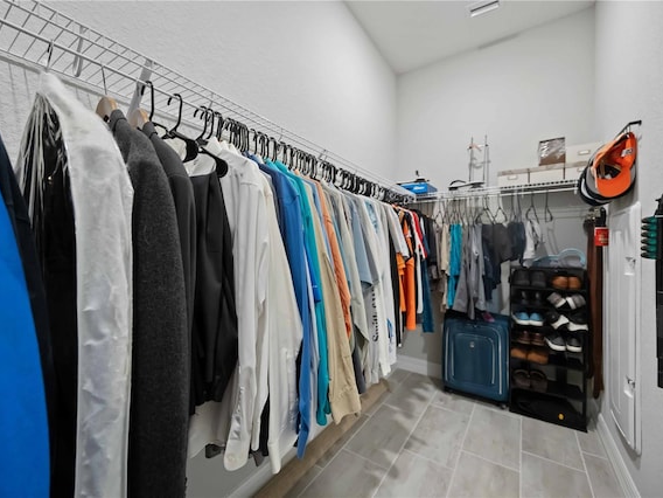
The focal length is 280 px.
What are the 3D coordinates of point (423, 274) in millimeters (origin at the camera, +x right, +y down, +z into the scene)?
(665, 183, 2029)

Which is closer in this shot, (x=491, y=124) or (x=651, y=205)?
(x=651, y=205)

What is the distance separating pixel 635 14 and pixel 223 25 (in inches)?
80.6

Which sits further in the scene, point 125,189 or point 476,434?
point 476,434

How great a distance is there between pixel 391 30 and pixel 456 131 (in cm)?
107

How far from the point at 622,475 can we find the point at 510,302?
1046mm

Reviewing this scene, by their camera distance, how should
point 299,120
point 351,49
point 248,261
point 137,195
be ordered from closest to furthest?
point 137,195, point 248,261, point 299,120, point 351,49

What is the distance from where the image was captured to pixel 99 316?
402 millimetres

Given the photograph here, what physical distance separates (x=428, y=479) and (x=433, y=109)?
3047 millimetres

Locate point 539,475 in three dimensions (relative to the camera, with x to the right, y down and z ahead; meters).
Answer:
(1.14, 1.24, 1.52)

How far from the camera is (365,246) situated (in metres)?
1.24

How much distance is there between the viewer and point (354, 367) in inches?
39.4

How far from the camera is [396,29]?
8.00 feet

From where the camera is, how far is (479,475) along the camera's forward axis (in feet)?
5.00

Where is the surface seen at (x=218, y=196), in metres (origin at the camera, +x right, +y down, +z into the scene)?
(-0.28, -0.13, 0.70)

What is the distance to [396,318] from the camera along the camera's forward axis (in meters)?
1.50

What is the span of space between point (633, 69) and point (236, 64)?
2005mm

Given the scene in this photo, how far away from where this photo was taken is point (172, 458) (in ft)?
1.48

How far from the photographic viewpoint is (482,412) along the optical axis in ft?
6.94

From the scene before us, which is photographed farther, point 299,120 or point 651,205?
point 299,120

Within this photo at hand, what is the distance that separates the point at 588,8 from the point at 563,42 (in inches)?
10.2

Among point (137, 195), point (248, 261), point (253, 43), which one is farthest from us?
point (253, 43)

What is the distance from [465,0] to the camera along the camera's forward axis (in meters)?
2.11
